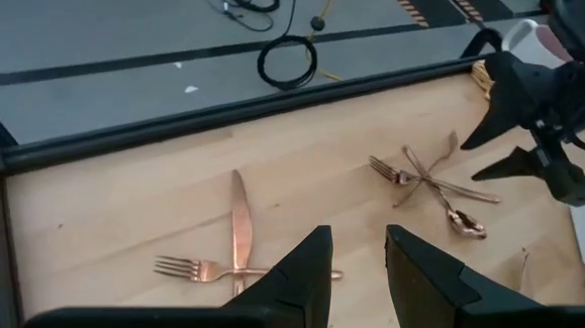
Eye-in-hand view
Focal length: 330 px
Best lateral move for the gripper to clear the fork at (196, 270): right.
The vertical direction in the image that takes the gripper away from the fork at (196, 270) is up.
Compared with the fork at (196, 270), the spoon at (463, 222) sits to the right in the photo.
